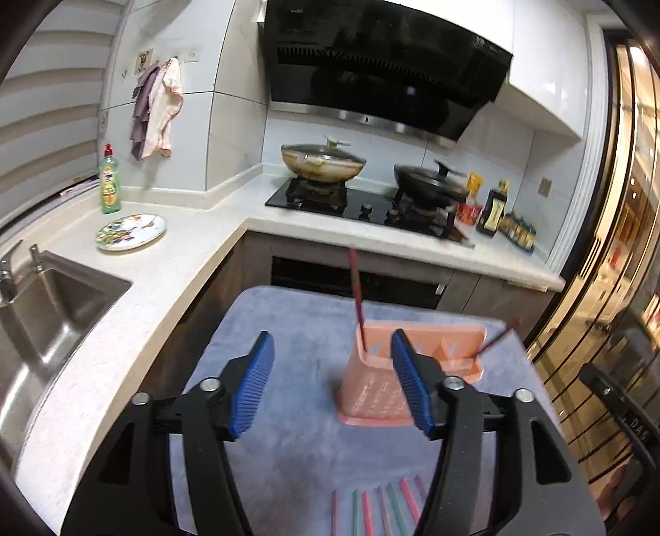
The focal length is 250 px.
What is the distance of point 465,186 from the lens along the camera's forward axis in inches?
46.71

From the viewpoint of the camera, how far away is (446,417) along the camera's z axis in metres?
0.06

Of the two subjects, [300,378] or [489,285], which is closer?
[300,378]

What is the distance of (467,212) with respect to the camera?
3.580ft

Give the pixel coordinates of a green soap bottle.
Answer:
(109, 182)

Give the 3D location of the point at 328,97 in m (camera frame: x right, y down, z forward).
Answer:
(-0.009, -0.738, 0.925)

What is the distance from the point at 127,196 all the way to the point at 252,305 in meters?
0.66

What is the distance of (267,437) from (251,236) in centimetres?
58.4

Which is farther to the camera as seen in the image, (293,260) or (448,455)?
(293,260)

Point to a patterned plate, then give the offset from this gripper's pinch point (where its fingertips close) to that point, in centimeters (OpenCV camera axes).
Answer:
[131, 232], offset (-50.1, -12.3, 35.8)

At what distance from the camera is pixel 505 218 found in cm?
115.1

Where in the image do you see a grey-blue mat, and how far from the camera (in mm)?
(297,338), 442 mm

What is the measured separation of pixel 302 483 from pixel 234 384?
27.0cm

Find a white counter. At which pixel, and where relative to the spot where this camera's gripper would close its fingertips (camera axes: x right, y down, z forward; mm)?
(136, 297), offset (-334, 17, 211)

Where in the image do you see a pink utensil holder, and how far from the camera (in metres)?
(373,392), 0.273 metres

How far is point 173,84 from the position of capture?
0.46 m

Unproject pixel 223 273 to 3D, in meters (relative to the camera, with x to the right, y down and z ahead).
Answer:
(-0.270, 0.014, 0.601)

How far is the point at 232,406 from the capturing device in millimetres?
68

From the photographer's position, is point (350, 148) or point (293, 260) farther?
point (350, 148)

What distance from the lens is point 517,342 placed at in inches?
19.85

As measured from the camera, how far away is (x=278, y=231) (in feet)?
2.36

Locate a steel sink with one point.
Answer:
(54, 313)

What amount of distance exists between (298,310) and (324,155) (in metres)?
0.53
